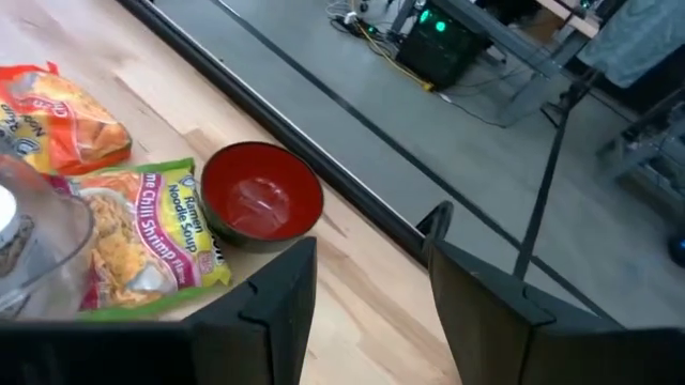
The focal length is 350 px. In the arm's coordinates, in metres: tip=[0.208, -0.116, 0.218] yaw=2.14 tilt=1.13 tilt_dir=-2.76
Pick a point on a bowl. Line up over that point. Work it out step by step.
Bowl: pixel (259, 200)
Going straight down, the gripper lands: below the picture
Offset right in the picture ≈ -0.024 m
Offset up in the picture ≈ 0.168 m
Picture right, in the arm's axes = (cos(yaw), sin(yaw)) = (cos(2.14), sin(2.14)) = (-0.539, 0.842)
Picture up, in the arm's axes = (-sin(yaw), cos(yaw)) = (-0.842, -0.539)
Move = offset right × picture right + offset up × picture up = -0.024 × (-0.539, 0.842) + 0.168 × (-0.842, -0.539) = (-0.129, -0.111) m
New position = tip + move = (0.208, -0.116) + (-0.129, -0.111) = (0.079, -0.227) m
Distance to move = √((-0.129)² + (-0.111)²) = 0.170 m
Lined up to begin with (within 0.02 m)? 0.170 ≥ 0.02, so no
